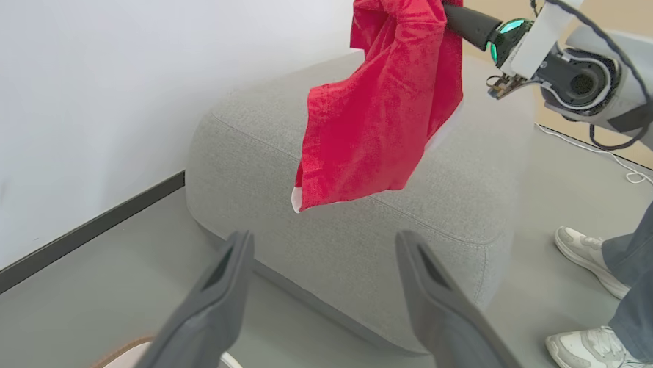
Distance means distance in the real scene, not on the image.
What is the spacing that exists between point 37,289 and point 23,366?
0.153 metres

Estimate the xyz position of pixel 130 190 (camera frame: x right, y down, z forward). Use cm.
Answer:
(-43.4, 1.5, 80.4)

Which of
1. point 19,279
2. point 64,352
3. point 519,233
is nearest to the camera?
point 64,352

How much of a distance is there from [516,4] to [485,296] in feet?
5.006

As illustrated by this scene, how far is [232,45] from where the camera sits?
34.74 inches

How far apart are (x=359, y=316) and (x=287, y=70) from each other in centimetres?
83.4

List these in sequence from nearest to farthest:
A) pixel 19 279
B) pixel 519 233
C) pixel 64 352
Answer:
1. pixel 64 352
2. pixel 19 279
3. pixel 519 233

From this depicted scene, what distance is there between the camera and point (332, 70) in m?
0.781

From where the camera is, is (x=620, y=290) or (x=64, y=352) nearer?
(x=64, y=352)

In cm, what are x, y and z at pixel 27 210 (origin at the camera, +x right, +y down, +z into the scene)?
(-51.2, 4.5, 61.3)

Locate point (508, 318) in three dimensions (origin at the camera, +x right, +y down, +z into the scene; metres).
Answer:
(0.409, 0.303, 0.802)

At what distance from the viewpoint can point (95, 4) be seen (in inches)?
22.24

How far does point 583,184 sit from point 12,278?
1.739 m

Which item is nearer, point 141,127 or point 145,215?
point 141,127

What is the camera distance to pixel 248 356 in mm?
624

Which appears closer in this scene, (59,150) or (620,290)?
(59,150)

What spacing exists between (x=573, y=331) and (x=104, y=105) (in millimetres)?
1024

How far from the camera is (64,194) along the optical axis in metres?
0.665

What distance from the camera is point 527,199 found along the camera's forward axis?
47.53 inches

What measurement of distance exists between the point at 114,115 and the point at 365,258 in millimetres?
540

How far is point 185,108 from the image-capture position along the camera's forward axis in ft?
2.761

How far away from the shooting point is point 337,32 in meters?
1.337

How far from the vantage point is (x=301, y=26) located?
111.2cm
